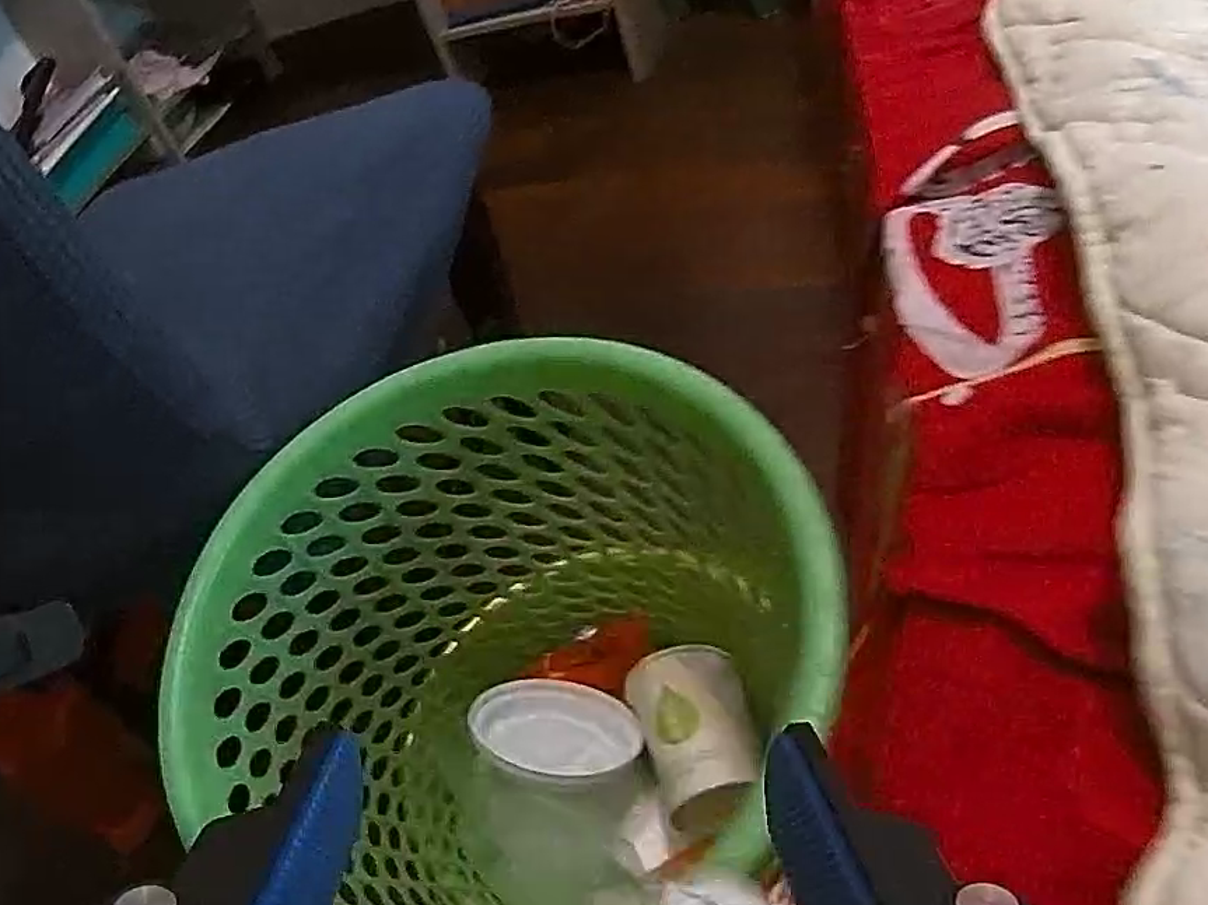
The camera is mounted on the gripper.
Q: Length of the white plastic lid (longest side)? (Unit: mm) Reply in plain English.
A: Estimated 92 mm.
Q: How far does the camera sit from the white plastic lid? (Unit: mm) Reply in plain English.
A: 455 mm or so.
